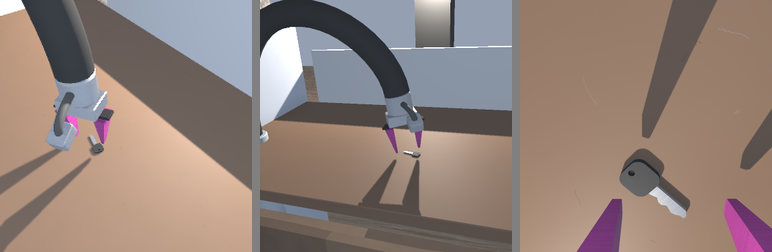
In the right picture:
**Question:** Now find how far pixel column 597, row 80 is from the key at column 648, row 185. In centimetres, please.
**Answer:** Close to 6.6cm.

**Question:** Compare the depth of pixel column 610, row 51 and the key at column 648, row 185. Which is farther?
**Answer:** Looks like the key at column 648, row 185.

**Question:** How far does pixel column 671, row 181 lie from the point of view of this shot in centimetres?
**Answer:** Pixel column 671, row 181 sits about 12.9cm away.

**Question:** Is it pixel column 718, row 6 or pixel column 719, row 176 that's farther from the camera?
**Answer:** I think pixel column 719, row 176.

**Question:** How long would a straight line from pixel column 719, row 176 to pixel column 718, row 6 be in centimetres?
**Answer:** Roughly 8.7cm.

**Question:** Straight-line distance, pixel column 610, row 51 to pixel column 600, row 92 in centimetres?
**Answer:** About 2.1cm.

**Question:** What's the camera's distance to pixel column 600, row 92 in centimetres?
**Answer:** Roughly 11.5cm.

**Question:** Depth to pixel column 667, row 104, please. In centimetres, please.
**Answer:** It's about 11.3cm away.

